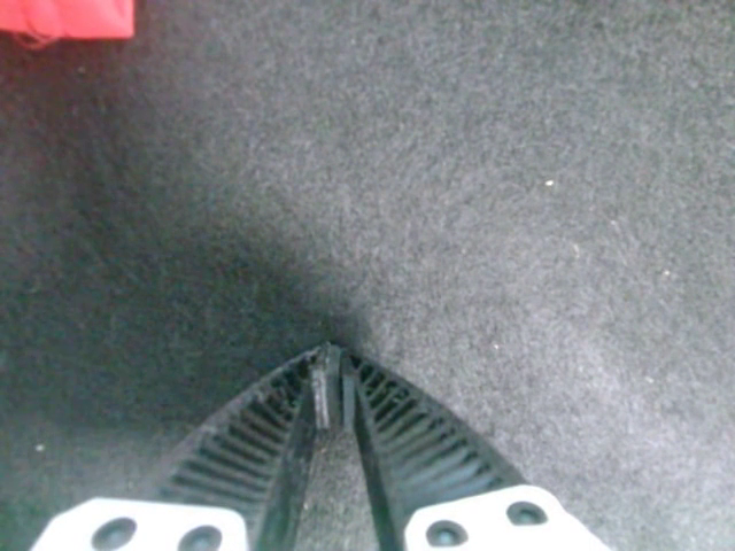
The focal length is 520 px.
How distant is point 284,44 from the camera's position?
0.424 feet

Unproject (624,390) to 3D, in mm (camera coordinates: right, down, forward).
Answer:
(71, 33, 143)

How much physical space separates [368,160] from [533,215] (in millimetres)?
46

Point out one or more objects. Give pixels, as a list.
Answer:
- red shirt [69,17]

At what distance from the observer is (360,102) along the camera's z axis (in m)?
0.132

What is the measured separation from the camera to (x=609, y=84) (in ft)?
0.449

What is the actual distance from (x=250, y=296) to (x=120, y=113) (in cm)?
5.4

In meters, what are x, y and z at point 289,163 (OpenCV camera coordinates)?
(-0.018, -0.027, 0.132)

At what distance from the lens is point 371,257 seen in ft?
0.445

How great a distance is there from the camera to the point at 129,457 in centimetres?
13.4

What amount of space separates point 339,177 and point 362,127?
0.045ft

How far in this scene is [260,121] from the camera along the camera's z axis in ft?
0.427

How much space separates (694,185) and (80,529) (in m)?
0.156

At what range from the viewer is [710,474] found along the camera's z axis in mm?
145

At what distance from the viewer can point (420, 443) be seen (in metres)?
0.098
